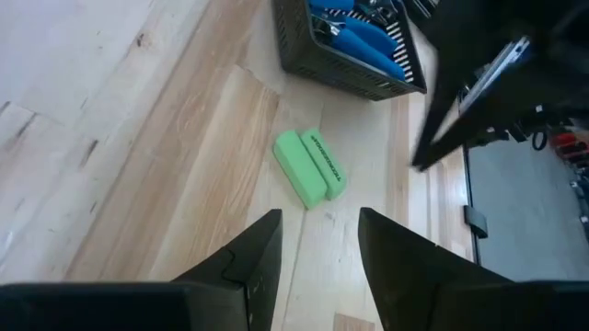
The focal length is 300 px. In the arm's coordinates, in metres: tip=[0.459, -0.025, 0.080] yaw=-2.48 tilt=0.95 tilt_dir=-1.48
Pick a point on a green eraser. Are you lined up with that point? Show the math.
Green eraser: at (291, 154)
Spot straight below the gripper: (221, 249)
Gap right in the image ≈ 0.043 m
Gap up in the image ≈ 0.070 m
Image right, in the arm's axes = (cos(yaw), sin(yaw)) = (cos(-2.48), sin(-2.48)) = (-0.789, -0.614)
Image up, in the arm's axes = (-sin(yaw), cos(yaw)) = (0.614, -0.789)
Move = gap right * image right + gap up * image up = 0.043 * (-0.789, -0.614) + 0.070 * (0.614, -0.789) = (0.009, -0.082) m
Goal = tip + move = (0.459, -0.025) + (0.009, -0.082) = (0.468, -0.107) m
Distance to move = sqrt(0.009^2 + (-0.082)^2) = 0.082 m
Lined up (within 0.02 m)? 0.082 >= 0.02, so no
